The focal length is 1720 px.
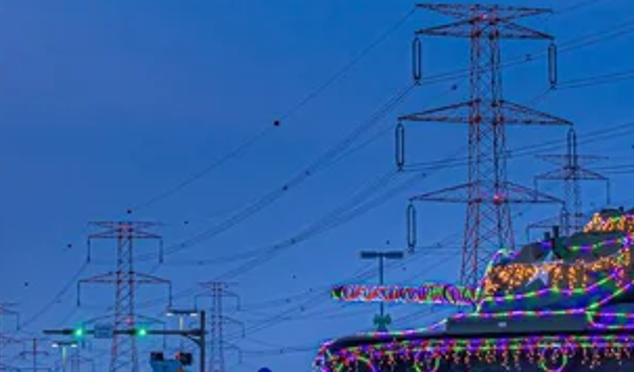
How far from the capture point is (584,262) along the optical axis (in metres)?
44.7

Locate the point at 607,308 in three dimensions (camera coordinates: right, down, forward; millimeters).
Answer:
(7443, 3133, 43926)

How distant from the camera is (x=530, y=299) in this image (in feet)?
149

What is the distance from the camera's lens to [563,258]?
45.2 metres

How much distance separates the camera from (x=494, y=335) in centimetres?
4440

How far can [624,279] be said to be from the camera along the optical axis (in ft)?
144

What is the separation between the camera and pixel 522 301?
45.5m

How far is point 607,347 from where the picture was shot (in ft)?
139

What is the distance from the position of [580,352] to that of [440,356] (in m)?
4.21

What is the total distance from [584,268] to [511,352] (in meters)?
2.95

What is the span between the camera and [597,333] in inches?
1665

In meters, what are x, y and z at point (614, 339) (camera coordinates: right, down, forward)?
(7.28, 3.77, 42.07)

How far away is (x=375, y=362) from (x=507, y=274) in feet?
14.3

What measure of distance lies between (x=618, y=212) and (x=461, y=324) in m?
5.16

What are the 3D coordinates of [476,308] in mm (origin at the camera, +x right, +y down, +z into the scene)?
(4340, 3339, 46893)

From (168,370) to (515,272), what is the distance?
18417 mm

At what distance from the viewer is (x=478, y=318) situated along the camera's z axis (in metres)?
45.2
